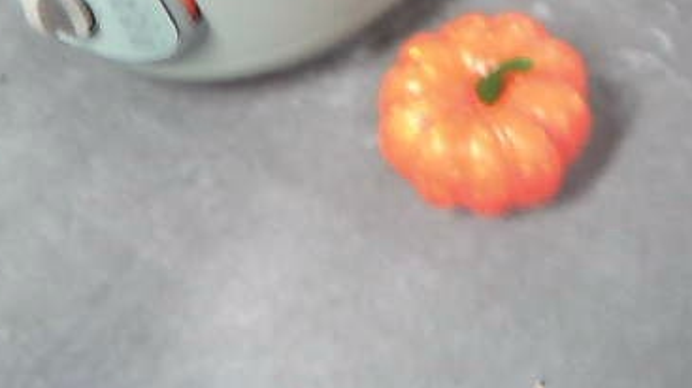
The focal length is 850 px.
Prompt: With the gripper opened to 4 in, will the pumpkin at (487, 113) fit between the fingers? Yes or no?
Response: yes

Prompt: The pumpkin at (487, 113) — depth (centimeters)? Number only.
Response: 32.8

